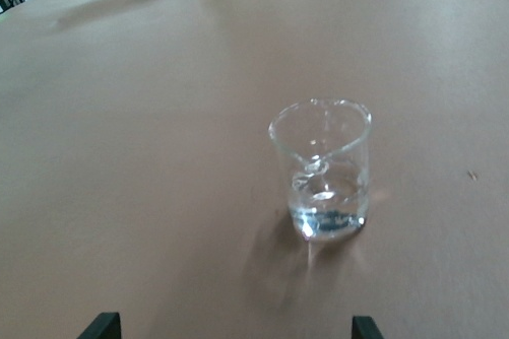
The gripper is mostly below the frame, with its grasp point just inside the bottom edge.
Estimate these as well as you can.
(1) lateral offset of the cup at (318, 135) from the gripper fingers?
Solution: right 0.049 metres
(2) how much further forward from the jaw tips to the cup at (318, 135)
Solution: 0.123 metres
